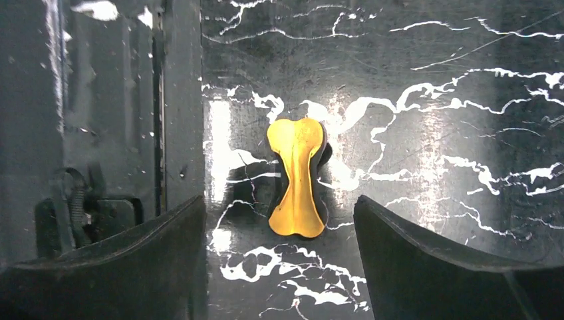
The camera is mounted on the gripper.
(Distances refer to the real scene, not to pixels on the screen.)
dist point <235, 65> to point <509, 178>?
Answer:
Around 209mm.
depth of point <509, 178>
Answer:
The camera is 203mm from point <509, 178>.
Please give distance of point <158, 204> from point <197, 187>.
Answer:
Roughly 33mm in a straight line.
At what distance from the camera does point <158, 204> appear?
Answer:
Its depth is about 208mm.
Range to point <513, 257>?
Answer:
Looks like 207mm.
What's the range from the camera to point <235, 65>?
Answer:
It's roughly 197mm from the lens.
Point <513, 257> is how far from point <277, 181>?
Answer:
Best guess: 180mm.
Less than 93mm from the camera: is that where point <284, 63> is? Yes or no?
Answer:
no
